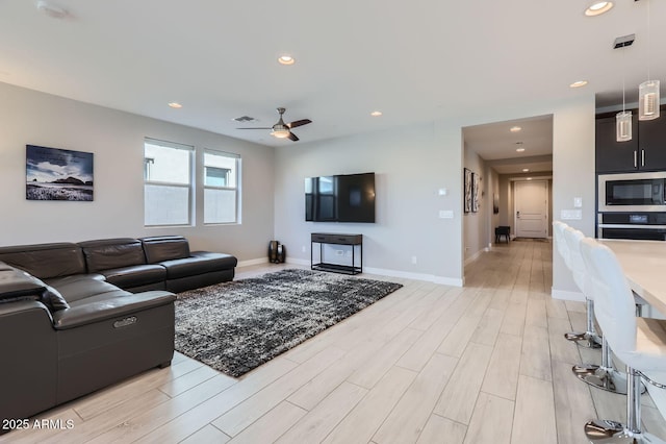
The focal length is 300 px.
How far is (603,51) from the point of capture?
2852 mm

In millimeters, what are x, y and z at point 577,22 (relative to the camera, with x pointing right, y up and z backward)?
(1941, 1585, -2412)

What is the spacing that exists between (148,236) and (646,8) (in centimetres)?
630

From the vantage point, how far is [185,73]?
132 inches

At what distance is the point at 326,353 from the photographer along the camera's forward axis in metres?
2.53

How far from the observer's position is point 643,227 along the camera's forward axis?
12.2 feet

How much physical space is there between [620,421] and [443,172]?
12.4 feet

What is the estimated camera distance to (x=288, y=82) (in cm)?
358

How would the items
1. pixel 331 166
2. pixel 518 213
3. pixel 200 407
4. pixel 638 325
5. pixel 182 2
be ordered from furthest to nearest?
pixel 518 213 → pixel 331 166 → pixel 182 2 → pixel 200 407 → pixel 638 325

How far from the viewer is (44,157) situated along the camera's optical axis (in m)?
3.95

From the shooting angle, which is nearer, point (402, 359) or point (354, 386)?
point (354, 386)

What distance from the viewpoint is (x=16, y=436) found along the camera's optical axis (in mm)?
1586

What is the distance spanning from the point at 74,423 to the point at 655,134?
616 cm

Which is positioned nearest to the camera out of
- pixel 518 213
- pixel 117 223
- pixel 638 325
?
pixel 638 325

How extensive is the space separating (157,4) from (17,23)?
1.29m

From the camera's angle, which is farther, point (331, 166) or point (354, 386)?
point (331, 166)

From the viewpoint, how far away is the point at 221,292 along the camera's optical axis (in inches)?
171

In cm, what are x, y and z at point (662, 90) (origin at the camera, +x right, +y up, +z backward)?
(411, 164, -378)

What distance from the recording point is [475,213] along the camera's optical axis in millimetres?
7277

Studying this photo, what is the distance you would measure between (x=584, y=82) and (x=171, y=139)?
236 inches

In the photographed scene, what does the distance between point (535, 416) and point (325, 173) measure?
5.30 meters

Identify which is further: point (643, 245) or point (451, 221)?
point (451, 221)

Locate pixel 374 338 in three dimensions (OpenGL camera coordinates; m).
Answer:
(0.39, -1.09, -2.84)
